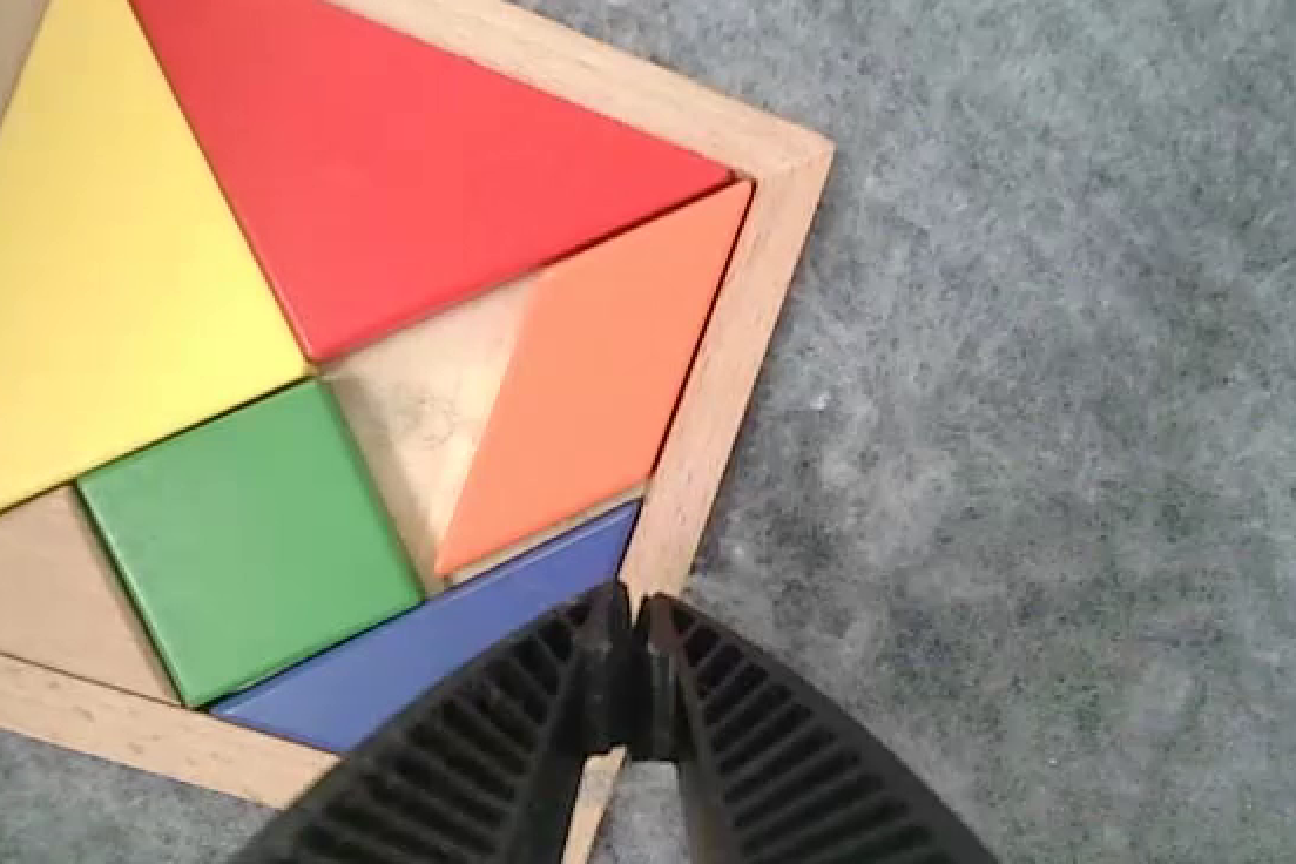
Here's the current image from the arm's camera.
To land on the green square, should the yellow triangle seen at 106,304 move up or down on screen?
Down
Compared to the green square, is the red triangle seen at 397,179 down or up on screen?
Up
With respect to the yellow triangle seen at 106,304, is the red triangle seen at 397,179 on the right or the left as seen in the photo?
Right
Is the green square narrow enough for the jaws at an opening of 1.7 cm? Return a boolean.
False
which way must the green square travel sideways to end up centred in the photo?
Right
